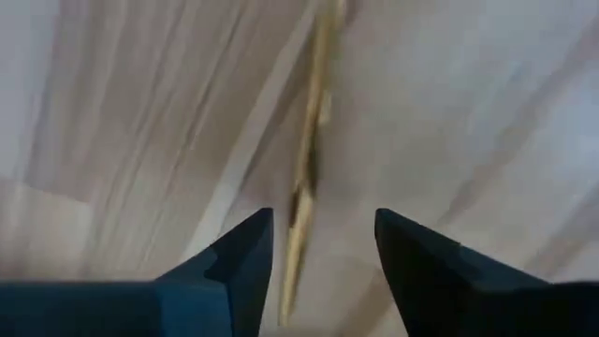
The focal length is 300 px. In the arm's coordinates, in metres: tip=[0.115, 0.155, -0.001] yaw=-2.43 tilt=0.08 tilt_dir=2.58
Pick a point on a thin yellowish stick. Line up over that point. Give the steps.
Thin yellowish stick: pixel (309, 178)
Spot straight below the gripper: (329, 219)
Gap right in the picture ≈ -0.007 m
Gap up in the picture ≈ 0.018 m
Picture right, in the arm's axes = (cos(yaw), sin(yaw)) = (cos(-2.43), sin(-2.43)) = (-0.757, -0.653)
Picture up, in the arm's axes = (-sin(yaw), cos(yaw)) = (0.653, -0.757)
Move = gap right × picture right + gap up × picture up = -0.007 × (-0.757, -0.653) + 0.018 × (0.653, -0.757) = (0.017, -0.009) m
New position = tip + move = (0.115, 0.155) + (0.017, -0.009) = (0.132, 0.146) m
Distance to move = √(0.017² + (-0.009)²) = 0.019 m
Lined up before the move (within 0.02 m)? 0.019 < 0.02, so yes
